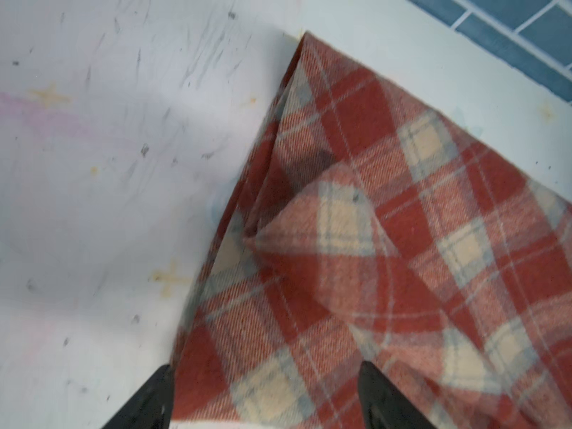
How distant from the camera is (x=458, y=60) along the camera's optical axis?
0.30 meters

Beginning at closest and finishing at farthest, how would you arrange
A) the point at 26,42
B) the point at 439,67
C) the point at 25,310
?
the point at 25,310, the point at 26,42, the point at 439,67

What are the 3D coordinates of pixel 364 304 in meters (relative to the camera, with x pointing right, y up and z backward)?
(0.049, -0.055, -0.156)

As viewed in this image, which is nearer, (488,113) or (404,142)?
(404,142)

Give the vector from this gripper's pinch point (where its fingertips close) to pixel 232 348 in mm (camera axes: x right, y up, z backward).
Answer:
(-25, -23, -56)

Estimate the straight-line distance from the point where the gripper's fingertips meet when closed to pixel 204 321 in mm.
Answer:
71

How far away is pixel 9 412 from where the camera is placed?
0.11 meters

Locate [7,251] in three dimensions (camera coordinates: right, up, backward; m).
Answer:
(-0.158, -0.019, -0.121)

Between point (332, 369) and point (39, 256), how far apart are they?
195mm

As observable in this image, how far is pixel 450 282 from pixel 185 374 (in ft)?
0.69

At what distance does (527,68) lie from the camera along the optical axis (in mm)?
366

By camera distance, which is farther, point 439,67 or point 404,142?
point 439,67

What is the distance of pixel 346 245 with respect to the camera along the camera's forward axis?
15.5cm

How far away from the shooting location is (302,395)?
0.506 ft

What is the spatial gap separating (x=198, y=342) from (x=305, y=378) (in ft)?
0.24

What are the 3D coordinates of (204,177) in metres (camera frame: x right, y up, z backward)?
(-0.059, 0.024, -0.169)

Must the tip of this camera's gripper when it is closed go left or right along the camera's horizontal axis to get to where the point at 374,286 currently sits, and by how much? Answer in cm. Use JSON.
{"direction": "right", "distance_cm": 6.5}

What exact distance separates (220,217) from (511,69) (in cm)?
39.3

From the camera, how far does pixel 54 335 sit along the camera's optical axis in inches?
4.76

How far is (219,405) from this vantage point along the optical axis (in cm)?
13.5

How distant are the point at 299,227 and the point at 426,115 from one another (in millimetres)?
149

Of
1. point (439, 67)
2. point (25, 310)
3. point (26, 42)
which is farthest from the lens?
point (439, 67)

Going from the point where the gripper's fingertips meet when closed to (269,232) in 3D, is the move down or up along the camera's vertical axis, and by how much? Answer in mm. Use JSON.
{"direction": "up", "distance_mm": 46}

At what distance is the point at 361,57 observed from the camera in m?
0.25

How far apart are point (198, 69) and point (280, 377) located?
21.4 centimetres

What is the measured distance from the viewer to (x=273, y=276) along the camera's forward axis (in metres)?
0.17

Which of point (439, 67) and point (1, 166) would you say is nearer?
point (1, 166)
